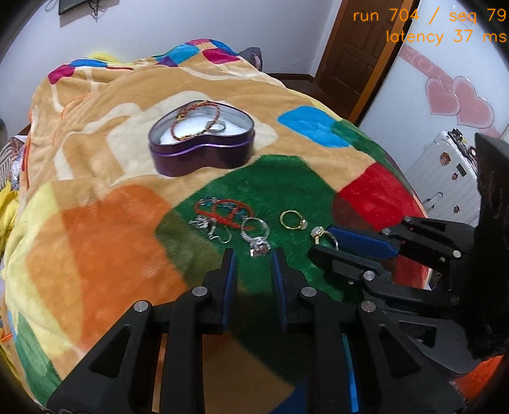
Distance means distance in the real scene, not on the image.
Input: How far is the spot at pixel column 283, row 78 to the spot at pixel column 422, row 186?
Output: 174.1 centimeters.
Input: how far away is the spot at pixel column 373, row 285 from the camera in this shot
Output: 8.8 centimeters.
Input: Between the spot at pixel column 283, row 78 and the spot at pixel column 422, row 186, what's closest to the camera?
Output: The spot at pixel column 422, row 186.
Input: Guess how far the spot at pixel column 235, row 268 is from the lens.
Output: 10.3 centimeters.
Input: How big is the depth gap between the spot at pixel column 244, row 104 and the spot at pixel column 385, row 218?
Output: 8.5 centimeters.
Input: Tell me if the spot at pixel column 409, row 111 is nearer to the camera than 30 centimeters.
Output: Nope.
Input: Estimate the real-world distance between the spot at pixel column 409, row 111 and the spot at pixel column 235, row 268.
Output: 117.8 centimeters.
